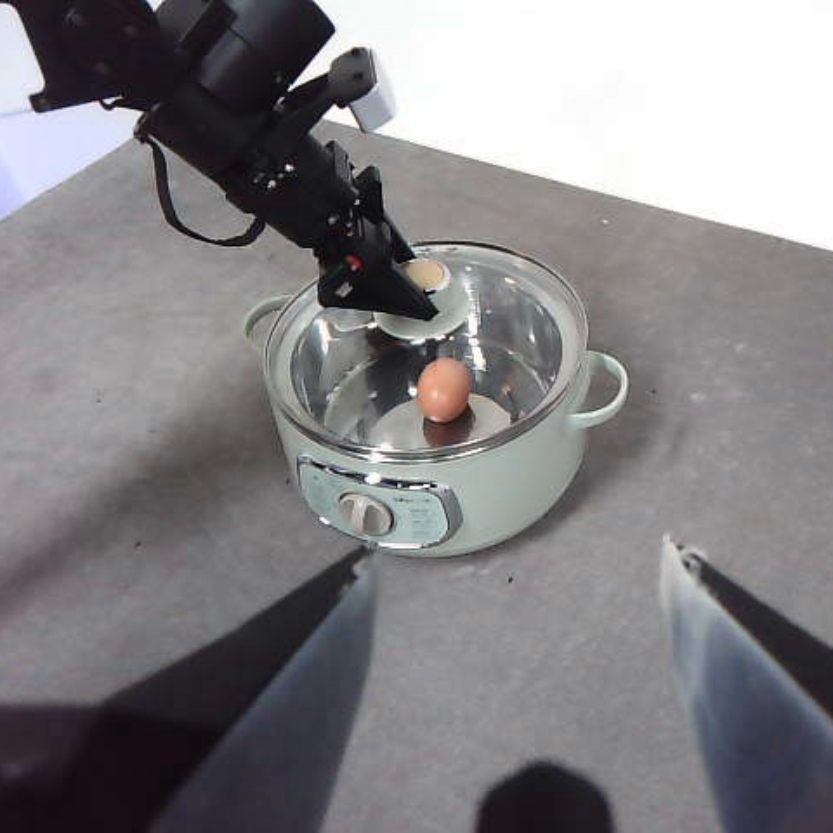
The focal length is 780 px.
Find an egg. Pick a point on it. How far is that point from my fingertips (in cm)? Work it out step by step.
Where the fingertips would meet: at (533, 565), depth ~ 13.4 cm
Egg: at (446, 386), depth ~ 62.1 cm
Ahead = object depth - fingertip depth = 62.1 - 13.4 = 48.7 cm
Right of the fingertips ~ -7.0 cm
Down from the fingertips ~ -4.8 cm
Total distance = sqrt(ahead**2 + right**2 + down**2) = sqrt(48.7**2 + (-7.0)**2 + (-4.8)**2) = 49.4 cm
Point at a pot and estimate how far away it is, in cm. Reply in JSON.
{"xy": [485, 495], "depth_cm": 54.1}
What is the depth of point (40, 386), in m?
0.732
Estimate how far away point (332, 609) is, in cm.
10.1
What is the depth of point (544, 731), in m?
0.522
